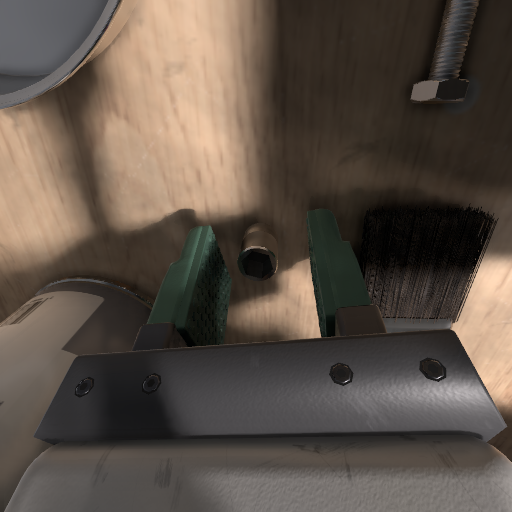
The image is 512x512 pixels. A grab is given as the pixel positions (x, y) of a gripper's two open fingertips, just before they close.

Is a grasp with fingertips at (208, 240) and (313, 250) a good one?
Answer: Yes

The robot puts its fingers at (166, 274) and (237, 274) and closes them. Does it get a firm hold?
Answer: No

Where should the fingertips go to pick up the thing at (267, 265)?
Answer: [[221, 237], [299, 248]]

